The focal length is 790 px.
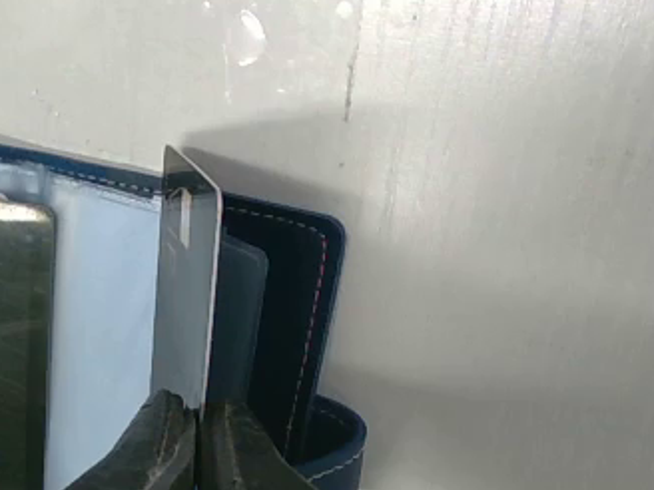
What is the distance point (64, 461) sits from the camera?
0.193 meters

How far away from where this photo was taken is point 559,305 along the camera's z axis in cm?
16.2

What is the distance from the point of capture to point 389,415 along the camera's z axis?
0.176m

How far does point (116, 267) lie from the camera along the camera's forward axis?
7.06 inches

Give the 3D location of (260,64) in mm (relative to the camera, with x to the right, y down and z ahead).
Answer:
(-14, -38, 167)

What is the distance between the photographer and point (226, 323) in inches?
6.64

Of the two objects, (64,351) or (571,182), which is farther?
(64,351)

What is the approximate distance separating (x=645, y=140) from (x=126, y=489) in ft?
0.371

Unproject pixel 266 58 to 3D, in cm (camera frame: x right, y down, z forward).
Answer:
(-1.3, -3.9, 16.6)

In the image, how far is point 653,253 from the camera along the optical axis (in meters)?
0.155

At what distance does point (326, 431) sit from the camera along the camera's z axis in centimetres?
17.7

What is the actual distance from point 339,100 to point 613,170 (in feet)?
0.175

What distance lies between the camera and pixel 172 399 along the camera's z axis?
13.2cm

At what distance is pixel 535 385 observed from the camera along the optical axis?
166 millimetres

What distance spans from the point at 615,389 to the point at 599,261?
0.086 feet

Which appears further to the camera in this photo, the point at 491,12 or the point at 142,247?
the point at 142,247

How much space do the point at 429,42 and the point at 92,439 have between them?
0.123 metres

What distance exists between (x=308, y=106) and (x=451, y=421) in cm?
7.4

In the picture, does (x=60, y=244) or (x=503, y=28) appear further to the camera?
(x=60, y=244)

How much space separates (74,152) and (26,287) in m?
0.036

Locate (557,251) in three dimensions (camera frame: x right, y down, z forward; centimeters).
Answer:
(4.4, 0.2, 15.9)
